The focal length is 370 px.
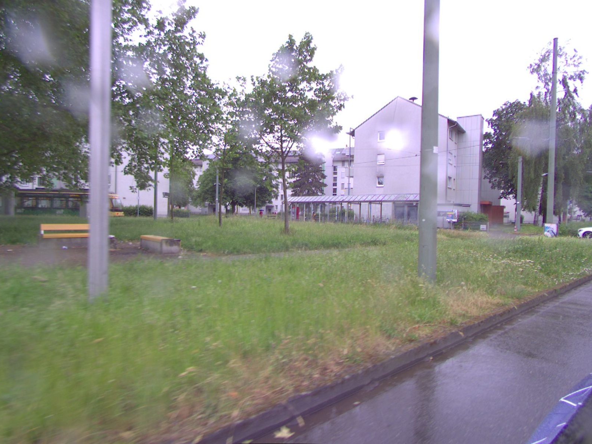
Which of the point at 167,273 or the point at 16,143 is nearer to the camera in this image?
the point at 167,273

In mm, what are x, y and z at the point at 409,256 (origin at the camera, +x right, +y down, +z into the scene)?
(2470, 725, 8156)

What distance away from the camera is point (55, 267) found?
5.90 meters

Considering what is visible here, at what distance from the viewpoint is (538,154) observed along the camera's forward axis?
112 feet

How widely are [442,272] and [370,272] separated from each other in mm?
2114

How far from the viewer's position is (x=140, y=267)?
5.90m

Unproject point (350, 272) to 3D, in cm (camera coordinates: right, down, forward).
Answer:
(94, 84, 640)

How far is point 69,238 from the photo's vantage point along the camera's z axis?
11.7 metres

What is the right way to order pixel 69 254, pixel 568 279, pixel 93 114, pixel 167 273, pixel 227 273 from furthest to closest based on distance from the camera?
pixel 69 254 → pixel 568 279 → pixel 227 273 → pixel 167 273 → pixel 93 114

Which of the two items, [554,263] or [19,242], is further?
[19,242]

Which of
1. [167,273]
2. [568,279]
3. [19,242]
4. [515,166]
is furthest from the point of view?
[515,166]

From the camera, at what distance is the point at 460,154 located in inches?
1787

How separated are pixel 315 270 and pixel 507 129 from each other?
45052mm

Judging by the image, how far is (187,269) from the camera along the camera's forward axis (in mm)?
6575

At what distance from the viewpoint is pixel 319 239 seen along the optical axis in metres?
16.4

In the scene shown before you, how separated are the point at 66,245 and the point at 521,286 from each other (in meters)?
12.5

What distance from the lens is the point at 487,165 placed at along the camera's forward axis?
52762 millimetres

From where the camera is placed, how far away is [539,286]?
7472 millimetres

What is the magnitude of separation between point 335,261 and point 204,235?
8986 mm

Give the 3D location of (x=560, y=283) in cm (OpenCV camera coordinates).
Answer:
(543, 122, 787)

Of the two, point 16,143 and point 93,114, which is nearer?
point 93,114

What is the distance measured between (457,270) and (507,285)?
83 centimetres

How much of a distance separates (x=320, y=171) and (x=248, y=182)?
34.3 metres
